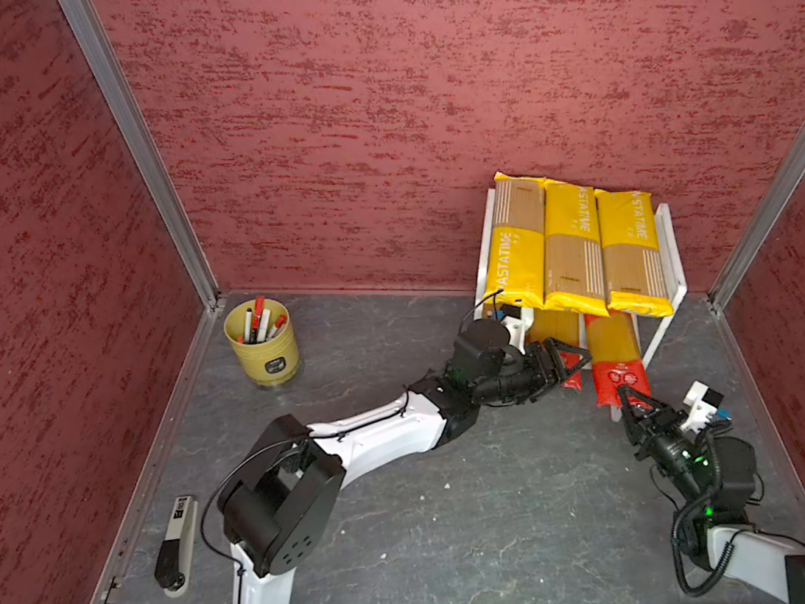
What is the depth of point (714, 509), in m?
0.694
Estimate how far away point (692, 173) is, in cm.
102.5
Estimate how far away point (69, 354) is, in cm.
80.2
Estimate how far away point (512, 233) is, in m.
0.818
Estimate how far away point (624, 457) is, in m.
0.975
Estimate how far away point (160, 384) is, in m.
1.070
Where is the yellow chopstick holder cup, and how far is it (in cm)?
(260, 334), 101.7 cm
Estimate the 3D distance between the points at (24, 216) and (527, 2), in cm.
76.6
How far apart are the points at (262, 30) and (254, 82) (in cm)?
8.9
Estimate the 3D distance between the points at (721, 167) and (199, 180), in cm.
101.0
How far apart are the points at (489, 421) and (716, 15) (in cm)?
75.7
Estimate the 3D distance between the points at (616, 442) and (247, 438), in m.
0.687
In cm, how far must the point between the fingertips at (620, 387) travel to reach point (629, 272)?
18.3
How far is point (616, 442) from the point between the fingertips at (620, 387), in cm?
20.0
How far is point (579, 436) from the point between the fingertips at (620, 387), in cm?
20.5
